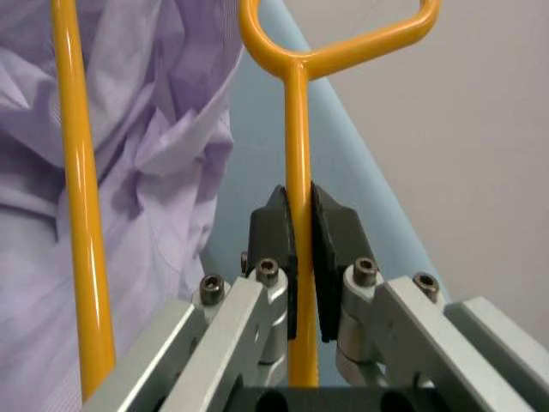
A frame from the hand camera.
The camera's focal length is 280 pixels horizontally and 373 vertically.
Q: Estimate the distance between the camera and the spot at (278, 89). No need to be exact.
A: I'd estimate 58 cm.
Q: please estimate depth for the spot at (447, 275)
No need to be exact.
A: 62 cm from the camera.
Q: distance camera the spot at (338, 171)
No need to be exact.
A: I'd say 55 cm.
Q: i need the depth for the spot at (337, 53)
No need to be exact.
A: That's 15 cm.
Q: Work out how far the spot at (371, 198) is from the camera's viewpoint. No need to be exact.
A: I'd estimate 53 cm.
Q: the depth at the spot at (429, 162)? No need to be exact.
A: Roughly 63 cm.
